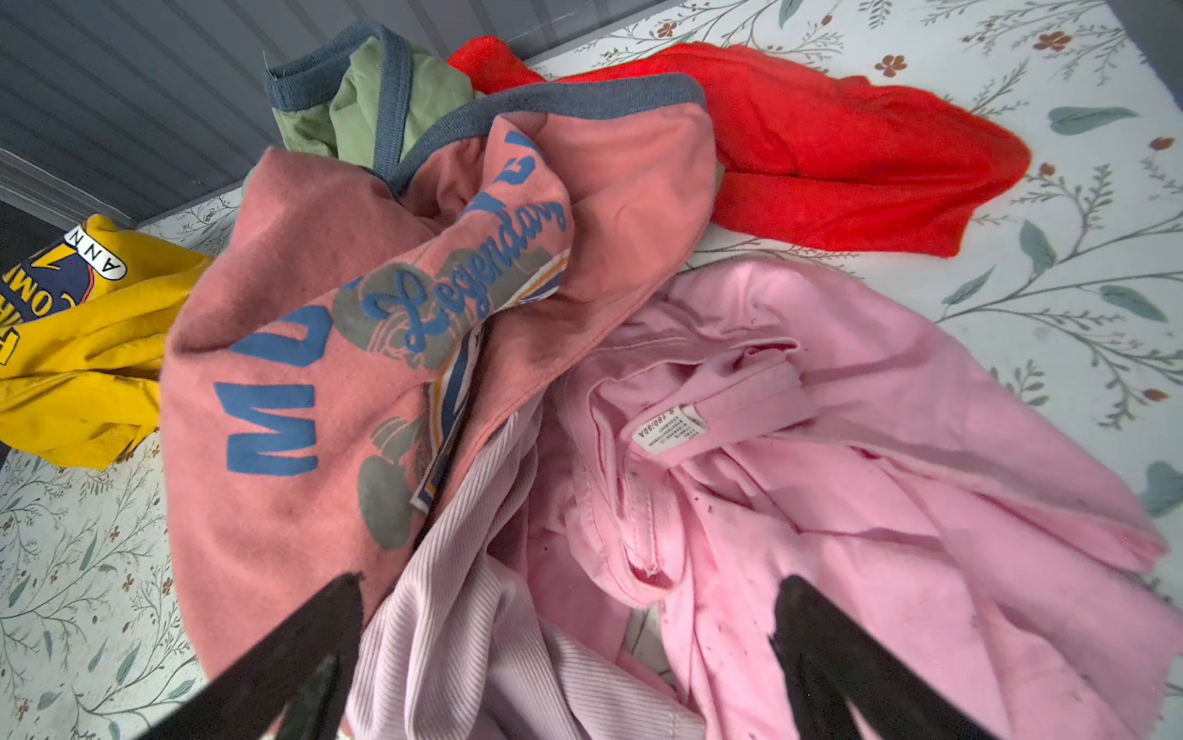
Input: If an object sitting exactly at the photo's centre swapped places with the light pink garment at x=926, y=499, which way would the light pink garment at x=926, y=499 move, right or left?
Output: Left.
Input: If you faced the camera, which of your ears, left or right, would be farther from the red garment at x=860, y=168?
Output: Right.
